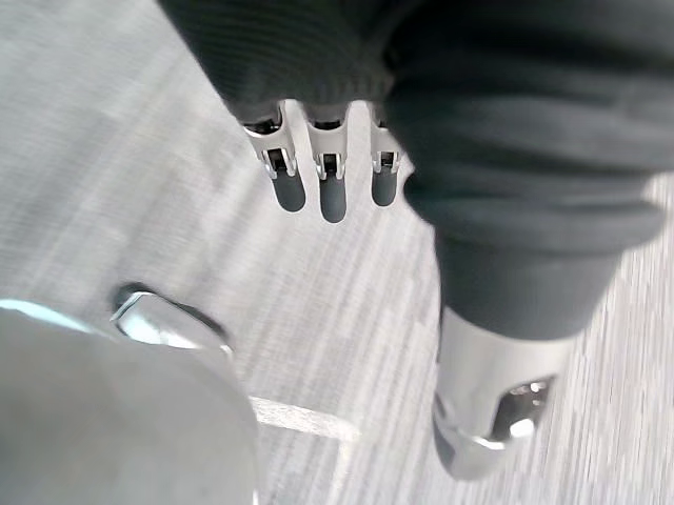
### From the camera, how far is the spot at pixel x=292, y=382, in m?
Around 0.579 meters.

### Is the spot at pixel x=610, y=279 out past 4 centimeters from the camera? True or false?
true

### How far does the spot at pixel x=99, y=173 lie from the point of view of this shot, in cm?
Estimated at 46.7 centimeters.

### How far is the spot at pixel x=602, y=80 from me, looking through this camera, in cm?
About 4.2 centimeters.

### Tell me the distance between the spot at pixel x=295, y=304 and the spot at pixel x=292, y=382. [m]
0.140 meters or so.

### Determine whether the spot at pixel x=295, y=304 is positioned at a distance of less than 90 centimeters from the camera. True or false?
true

